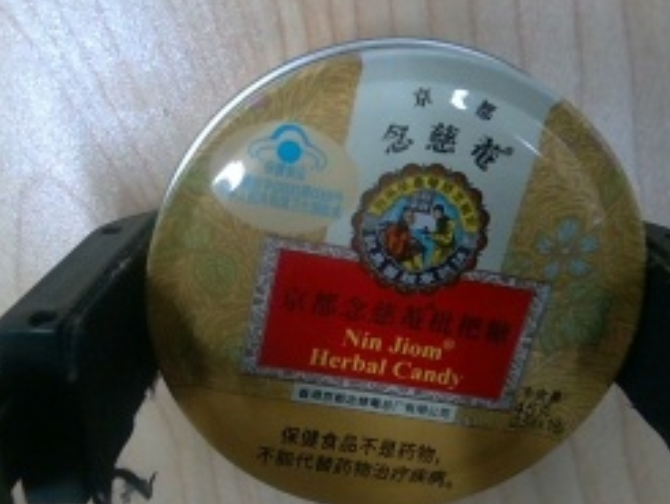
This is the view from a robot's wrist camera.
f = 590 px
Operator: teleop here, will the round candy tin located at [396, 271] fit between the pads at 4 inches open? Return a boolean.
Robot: true
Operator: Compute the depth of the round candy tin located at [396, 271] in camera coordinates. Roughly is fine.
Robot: 3 inches
